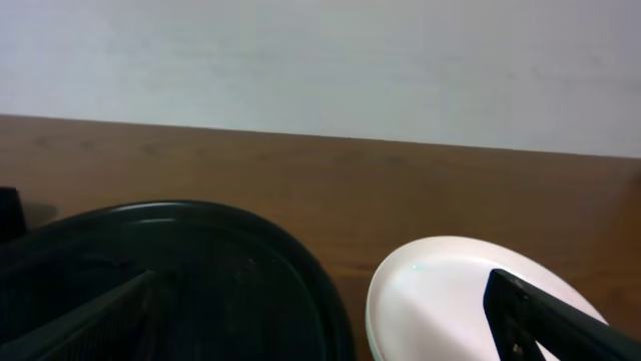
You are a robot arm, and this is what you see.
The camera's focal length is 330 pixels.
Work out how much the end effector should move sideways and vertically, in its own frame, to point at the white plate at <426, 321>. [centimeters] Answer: Right by 9.3 centimeters / down by 15.7 centimeters.
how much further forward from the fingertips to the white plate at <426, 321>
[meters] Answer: Approx. 0.133 meters.
